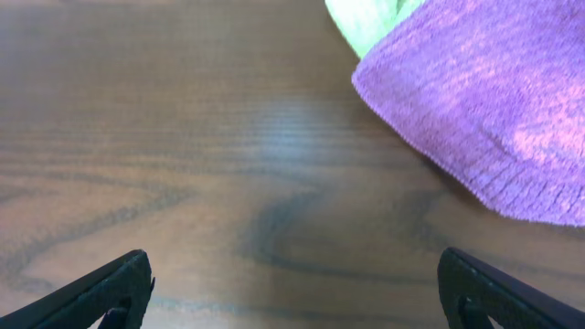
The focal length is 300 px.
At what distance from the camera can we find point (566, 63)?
157mm

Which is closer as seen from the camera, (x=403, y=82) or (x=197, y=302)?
(x=197, y=302)

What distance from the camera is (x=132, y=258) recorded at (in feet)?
0.289

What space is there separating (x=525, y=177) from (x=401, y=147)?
73 millimetres

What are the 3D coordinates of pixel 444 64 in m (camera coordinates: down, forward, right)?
(-0.058, 0.173, 0.091)

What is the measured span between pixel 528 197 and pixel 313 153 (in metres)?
0.131

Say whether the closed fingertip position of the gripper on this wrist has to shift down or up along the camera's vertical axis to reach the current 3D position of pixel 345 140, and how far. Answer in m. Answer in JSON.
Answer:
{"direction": "up", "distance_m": 0.051}

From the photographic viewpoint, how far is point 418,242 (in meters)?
0.175

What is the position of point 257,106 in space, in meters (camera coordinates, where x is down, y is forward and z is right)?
(-0.041, 0.216, -0.024)

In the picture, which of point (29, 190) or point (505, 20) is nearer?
point (505, 20)

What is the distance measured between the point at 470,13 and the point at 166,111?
19.6cm

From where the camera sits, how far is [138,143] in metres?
0.203

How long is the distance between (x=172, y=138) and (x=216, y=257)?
3.45 inches

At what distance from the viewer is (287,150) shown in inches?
7.90

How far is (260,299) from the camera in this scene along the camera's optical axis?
0.162 meters

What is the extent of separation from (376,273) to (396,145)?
0.085 m

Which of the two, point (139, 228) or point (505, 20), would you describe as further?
point (139, 228)

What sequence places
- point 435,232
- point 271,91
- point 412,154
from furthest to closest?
point 271,91, point 412,154, point 435,232

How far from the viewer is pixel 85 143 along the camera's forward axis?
0.203 m

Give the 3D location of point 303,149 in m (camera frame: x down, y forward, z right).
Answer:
(-0.009, 0.201, 0.009)

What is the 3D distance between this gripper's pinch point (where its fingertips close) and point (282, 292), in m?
0.078

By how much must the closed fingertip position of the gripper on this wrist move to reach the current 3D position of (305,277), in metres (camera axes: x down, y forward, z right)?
(0.030, 0.072, 0.009)

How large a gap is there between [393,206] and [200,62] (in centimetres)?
17.8

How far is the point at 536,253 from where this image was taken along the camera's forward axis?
0.171 m

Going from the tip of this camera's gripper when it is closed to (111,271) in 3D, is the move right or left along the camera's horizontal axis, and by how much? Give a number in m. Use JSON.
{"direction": "left", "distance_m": 0.048}

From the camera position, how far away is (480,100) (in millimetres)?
185

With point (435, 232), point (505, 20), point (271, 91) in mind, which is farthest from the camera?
point (271, 91)
